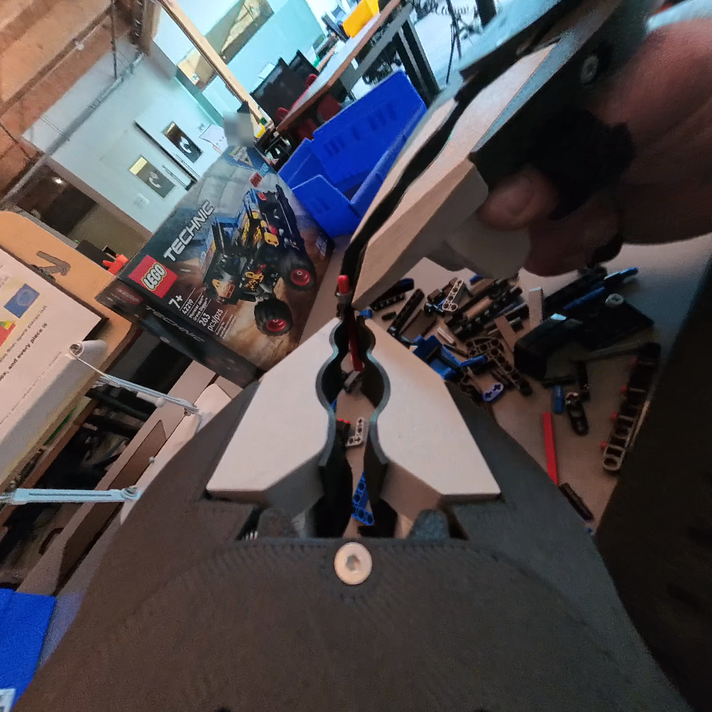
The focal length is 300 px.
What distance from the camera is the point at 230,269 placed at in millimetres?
334

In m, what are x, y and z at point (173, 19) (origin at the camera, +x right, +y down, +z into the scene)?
(-3.016, -5.552, 4.933)

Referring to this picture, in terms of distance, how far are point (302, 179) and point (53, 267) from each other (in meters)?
0.476

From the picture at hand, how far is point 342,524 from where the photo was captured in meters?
0.206

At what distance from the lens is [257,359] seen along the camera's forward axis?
13.56 inches

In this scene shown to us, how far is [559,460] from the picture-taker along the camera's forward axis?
16.0cm

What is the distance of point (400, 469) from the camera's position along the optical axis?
0.068 m

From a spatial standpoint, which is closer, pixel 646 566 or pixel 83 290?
pixel 646 566

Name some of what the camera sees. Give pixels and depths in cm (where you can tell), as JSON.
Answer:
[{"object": "thin red plastic axle", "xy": [352, 339], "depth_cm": 13.6}, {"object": "grey tabletop", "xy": [520, 435]}]

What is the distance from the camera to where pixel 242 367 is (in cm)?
34.8

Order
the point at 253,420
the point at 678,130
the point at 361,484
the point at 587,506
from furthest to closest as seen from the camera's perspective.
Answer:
the point at 361,484
the point at 587,506
the point at 678,130
the point at 253,420

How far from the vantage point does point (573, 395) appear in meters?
0.168

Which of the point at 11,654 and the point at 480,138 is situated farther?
the point at 11,654

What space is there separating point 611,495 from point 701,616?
4.2cm

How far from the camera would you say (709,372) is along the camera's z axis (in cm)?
12.6

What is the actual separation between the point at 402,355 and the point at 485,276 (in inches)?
2.30

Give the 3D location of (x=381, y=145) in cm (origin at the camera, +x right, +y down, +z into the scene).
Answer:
(4.6, -37.5, 53.3)

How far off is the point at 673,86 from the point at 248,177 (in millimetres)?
391
